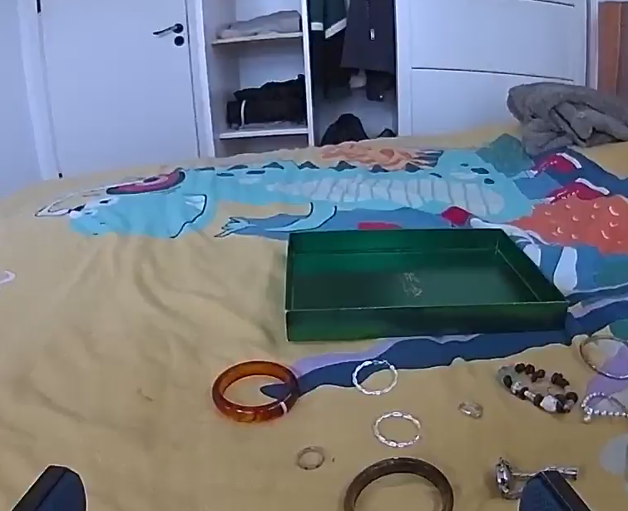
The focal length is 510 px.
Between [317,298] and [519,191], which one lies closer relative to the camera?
[317,298]

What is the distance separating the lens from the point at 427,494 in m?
0.32

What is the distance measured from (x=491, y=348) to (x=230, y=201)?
2.009 ft

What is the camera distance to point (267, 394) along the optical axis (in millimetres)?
438

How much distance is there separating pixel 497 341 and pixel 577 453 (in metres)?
0.17

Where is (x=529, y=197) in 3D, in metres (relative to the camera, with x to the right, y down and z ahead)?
(0.404, -0.117, 0.904)

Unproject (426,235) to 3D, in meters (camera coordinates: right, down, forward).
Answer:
(0.153, -0.028, 0.691)

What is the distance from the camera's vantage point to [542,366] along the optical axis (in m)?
0.44

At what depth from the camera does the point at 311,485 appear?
0.34 m

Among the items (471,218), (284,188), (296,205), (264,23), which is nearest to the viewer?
(471,218)

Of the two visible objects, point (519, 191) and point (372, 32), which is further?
point (372, 32)

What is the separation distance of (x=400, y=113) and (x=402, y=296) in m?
1.37

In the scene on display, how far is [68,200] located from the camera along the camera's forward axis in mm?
1116

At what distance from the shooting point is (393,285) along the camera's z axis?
608mm

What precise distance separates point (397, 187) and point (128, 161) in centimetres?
197.2

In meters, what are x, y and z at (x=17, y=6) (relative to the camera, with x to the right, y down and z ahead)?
(-1.556, -1.398, 2.188)

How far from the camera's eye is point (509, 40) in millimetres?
1666

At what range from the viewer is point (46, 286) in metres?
0.65

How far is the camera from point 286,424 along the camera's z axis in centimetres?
40.0

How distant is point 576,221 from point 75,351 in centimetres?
72.2

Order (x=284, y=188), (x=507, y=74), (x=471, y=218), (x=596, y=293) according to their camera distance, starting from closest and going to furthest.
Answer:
(x=596, y=293), (x=471, y=218), (x=284, y=188), (x=507, y=74)

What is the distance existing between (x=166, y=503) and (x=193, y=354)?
19.3cm

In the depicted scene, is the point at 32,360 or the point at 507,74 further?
the point at 507,74
